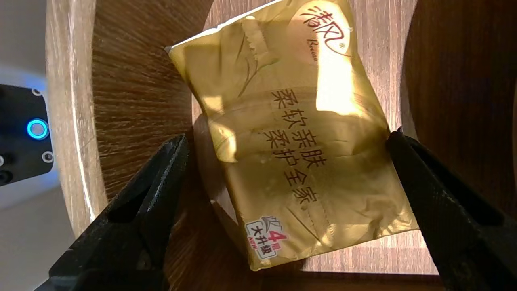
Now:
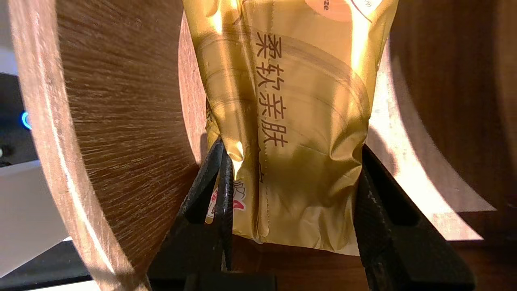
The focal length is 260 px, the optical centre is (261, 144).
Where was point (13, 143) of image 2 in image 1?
[15, 152]
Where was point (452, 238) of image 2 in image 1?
hidden
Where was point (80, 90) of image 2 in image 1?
[107, 123]
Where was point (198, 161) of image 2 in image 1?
hidden
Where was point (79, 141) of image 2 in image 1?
[103, 175]
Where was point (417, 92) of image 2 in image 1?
[423, 131]
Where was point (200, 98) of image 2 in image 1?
hidden
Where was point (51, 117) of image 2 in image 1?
[79, 151]
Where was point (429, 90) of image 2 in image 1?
[434, 131]
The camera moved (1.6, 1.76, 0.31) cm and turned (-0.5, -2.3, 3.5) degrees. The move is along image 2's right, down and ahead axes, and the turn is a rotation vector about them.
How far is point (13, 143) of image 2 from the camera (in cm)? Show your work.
Match in image 1: (15, 152)
Lens distortion: too large to triangulate
Depth ~ 21.1 cm
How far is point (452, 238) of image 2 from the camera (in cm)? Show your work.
Match in image 1: hidden, so can't triangulate
Depth ~ 18.1 cm
